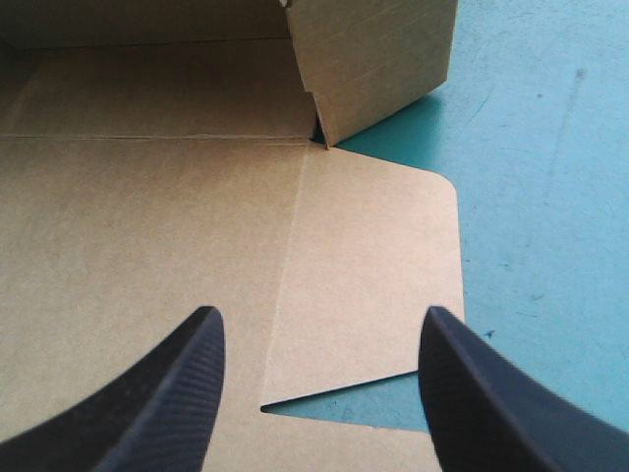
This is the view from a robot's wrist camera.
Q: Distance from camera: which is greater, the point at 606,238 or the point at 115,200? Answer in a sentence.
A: I think the point at 115,200.
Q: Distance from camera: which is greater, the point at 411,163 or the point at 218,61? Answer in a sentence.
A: I think the point at 218,61.
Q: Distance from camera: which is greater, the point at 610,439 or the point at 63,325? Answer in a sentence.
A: I think the point at 63,325.
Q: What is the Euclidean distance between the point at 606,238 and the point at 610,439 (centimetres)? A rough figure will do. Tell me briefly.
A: Roughly 24 centimetres in a straight line.
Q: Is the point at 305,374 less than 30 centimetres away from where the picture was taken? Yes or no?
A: Yes
